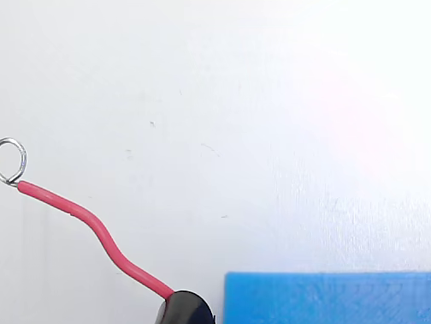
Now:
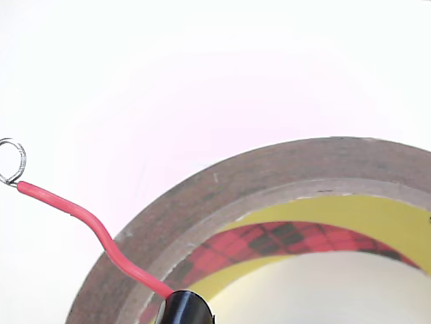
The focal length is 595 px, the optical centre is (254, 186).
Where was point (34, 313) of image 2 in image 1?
out of view
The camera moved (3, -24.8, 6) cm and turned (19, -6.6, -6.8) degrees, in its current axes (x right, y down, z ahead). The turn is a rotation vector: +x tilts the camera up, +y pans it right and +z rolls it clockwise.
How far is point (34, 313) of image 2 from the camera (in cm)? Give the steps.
Match in image 1: out of view, so can't triangulate
Depth by eye ≈ 23.8 cm
